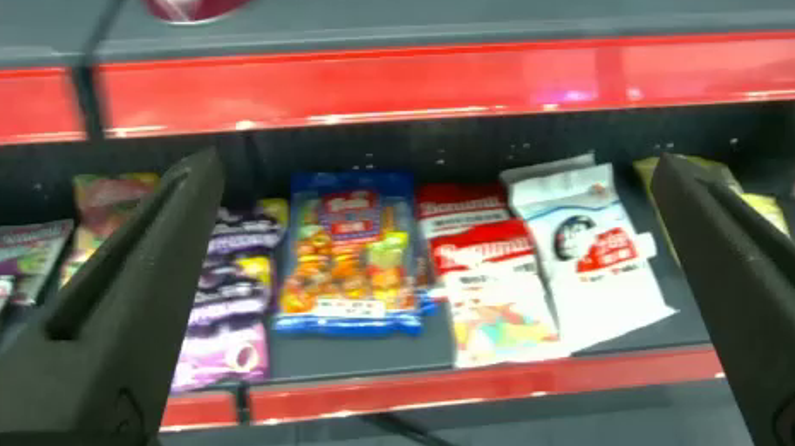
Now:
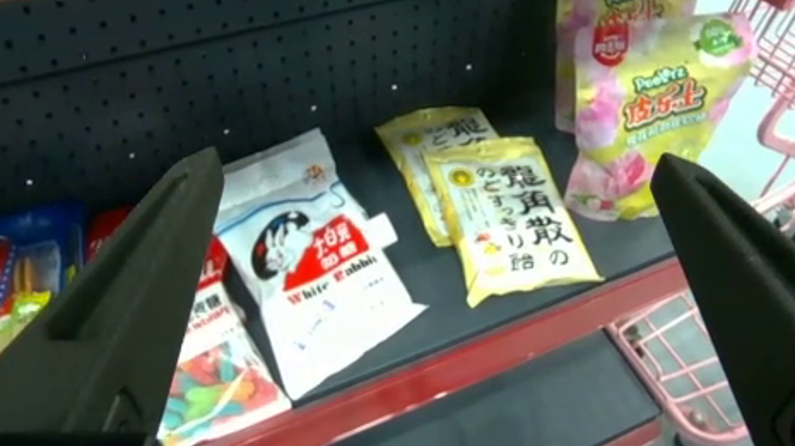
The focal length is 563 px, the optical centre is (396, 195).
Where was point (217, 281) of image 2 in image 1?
[531, 254]
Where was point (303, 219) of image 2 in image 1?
[590, 223]
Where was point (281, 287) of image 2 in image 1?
[574, 269]
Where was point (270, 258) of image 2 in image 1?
[567, 246]
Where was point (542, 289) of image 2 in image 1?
hidden
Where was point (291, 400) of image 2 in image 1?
[570, 351]
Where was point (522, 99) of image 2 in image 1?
[758, 163]
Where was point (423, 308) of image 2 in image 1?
[674, 311]
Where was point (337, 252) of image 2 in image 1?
[616, 253]
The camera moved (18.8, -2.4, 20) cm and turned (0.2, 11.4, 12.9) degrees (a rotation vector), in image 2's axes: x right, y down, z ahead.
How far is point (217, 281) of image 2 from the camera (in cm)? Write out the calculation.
Same point in image 1: (531, 254)
Lens distortion: small
With the camera's turn undone = (531, 254) rotated by (-0.2, -11.4, -12.9) degrees = (427, 236)
Shift in x = 427 − 217 = 210 px
Pixels from centre = 427 − 396 = 31 px
Depth = (focal length × move right − pixels from centre × move ahead) ÷ shift = (563 × 18.8 − 31 × 20) ÷ 210 = (10584.4 − 620) ÷ 210 = 9964.4 ÷ 210 = 47.4 cm
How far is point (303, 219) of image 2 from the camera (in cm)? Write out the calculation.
Same point in image 1: (590, 223)
Lens distortion: small
With the camera's turn undone = (590, 223) rotated by (-0.2, -11.4, -12.9) degrees = (474, 194)
Shift in x = 474 − 303 = 171 px
Pixels from centre = 474 − 396 = 78 px
Depth = (focal length × move right − pixels from centre × move ahead) ÷ shift = (563 × 18.8 − 78 × 20) ÷ 171 = (10584.4 − 1560) ÷ 171 = 9024.4 ÷ 171 = 52.8 cm
